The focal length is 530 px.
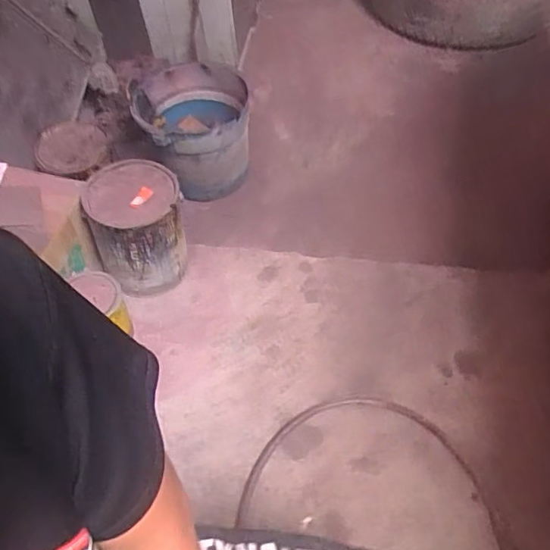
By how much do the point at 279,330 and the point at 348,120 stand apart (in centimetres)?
74.6

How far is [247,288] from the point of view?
101.6 centimetres

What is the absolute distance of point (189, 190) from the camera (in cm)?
120.9

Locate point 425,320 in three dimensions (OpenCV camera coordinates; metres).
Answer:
(0.291, 0.089, 1.026)

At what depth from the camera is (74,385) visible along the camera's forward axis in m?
0.239

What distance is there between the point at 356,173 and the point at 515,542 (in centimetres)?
82.8

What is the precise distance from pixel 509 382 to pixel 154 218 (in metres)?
0.685

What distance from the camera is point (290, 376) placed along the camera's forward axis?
3.022 ft

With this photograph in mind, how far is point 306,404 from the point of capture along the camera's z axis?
89.7cm

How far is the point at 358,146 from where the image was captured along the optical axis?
1.263 metres

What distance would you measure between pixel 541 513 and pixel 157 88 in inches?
43.04

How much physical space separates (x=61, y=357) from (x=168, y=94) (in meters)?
1.050

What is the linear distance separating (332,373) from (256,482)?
22.7cm

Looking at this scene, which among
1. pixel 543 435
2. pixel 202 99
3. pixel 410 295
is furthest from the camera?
pixel 202 99

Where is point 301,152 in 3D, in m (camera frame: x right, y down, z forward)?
(0.068, -0.309, 1.338)

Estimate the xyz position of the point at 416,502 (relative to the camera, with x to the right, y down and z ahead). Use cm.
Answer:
(22.1, 35.5, 82.7)

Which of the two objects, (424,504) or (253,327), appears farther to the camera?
(253,327)

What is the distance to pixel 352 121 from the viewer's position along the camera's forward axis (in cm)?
146.3

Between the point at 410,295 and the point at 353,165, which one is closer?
the point at 410,295

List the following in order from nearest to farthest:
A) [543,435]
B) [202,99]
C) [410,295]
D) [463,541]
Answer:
[463,541]
[543,435]
[410,295]
[202,99]

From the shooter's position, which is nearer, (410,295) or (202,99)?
(410,295)

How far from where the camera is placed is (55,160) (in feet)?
3.300

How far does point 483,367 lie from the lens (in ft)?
3.199
